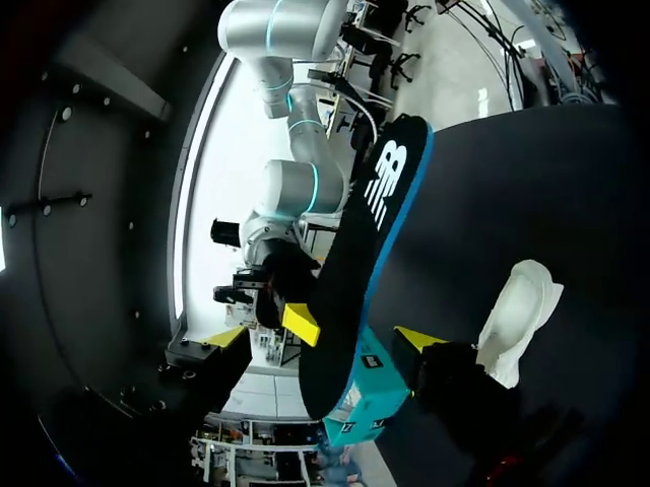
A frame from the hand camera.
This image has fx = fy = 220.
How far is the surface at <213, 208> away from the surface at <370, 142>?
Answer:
My estimate is 2.35 m.
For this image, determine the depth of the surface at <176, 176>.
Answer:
Looks like 2.32 m.
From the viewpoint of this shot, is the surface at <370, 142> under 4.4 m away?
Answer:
Yes.
